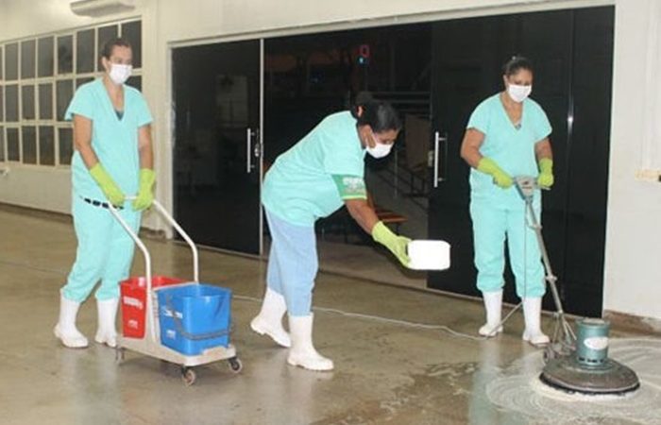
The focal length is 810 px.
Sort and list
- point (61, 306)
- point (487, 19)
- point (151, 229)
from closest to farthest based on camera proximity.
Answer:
point (61, 306) < point (487, 19) < point (151, 229)

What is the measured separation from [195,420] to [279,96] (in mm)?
4698

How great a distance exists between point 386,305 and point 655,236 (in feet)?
5.43

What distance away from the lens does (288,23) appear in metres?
6.41

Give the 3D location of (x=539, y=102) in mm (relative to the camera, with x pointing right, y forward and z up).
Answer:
(1260, 4898, 663)

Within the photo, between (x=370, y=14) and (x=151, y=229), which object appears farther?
(x=151, y=229)

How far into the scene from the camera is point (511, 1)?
4.89m

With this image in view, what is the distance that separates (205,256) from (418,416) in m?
4.18

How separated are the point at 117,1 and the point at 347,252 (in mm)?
3346

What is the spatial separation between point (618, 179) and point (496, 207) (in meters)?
0.86

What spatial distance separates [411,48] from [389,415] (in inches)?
170

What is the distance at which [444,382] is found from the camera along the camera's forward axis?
3.57 metres

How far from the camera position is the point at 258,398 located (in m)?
3.36

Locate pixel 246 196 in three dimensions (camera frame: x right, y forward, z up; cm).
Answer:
(-72, 703, 13)

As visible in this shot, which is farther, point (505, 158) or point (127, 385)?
point (505, 158)

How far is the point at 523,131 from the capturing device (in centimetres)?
416

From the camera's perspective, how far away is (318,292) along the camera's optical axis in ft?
18.3

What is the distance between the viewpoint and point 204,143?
7410 mm

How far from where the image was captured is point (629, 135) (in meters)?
4.48

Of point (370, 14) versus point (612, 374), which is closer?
point (612, 374)

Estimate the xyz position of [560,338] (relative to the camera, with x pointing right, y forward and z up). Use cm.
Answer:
(107, 380, -59)

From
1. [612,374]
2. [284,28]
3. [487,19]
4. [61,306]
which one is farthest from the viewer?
[284,28]

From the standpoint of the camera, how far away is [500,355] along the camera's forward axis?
4.02 m
